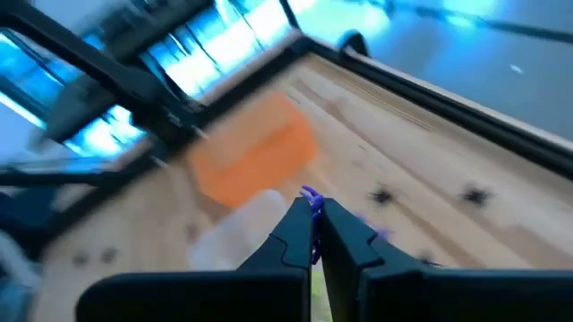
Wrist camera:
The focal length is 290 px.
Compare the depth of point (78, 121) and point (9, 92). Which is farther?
Point (9, 92)

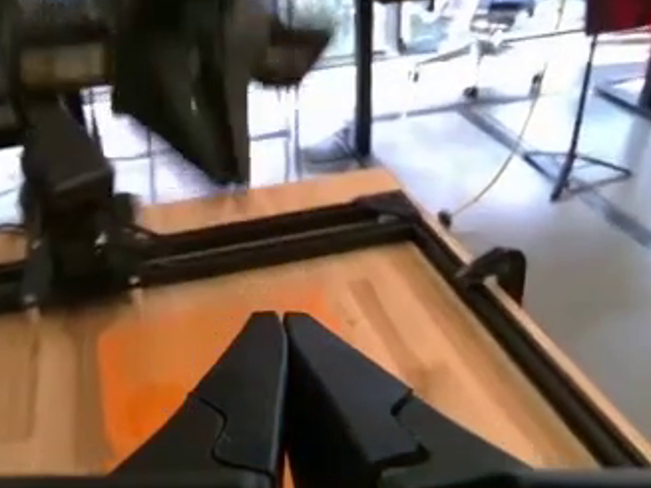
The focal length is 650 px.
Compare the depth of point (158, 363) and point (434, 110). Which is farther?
Point (434, 110)

